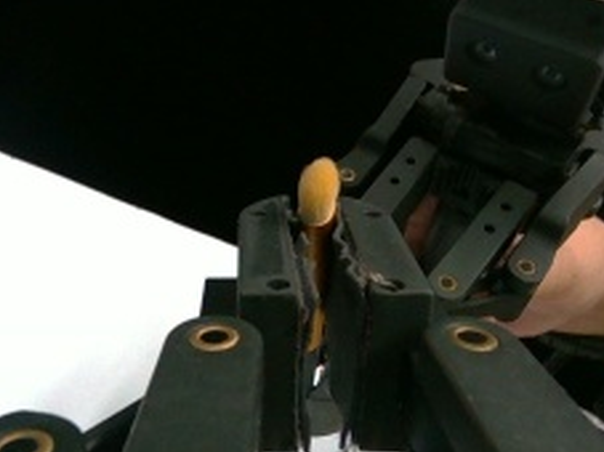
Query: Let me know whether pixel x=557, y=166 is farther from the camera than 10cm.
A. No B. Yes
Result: B. Yes
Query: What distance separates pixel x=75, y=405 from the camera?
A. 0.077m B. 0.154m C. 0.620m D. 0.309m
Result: D. 0.309m
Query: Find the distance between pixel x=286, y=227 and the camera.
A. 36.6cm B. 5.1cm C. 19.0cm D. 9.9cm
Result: D. 9.9cm
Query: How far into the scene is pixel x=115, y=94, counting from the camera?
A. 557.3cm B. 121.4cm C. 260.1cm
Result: B. 121.4cm
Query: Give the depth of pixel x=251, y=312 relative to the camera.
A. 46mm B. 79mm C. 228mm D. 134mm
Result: B. 79mm
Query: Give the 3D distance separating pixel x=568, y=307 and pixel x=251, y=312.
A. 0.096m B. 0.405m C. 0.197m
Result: C. 0.197m
